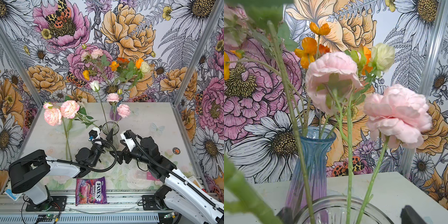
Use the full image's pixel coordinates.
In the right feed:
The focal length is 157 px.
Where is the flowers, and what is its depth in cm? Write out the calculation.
Location: (395, 115)
Endpoints: (368, 125), (426, 111)
Size in pixels = √((426 - 368)² + (125 - 111)²) = 60 px
Physical size ≈ 6.3 cm
Distance from the camera = focal length · physical size / size in pixels = 157 · 6.3 / 60 = 16.5 cm
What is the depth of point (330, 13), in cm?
51.0
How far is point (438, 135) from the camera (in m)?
0.674
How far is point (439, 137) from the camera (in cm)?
67.1
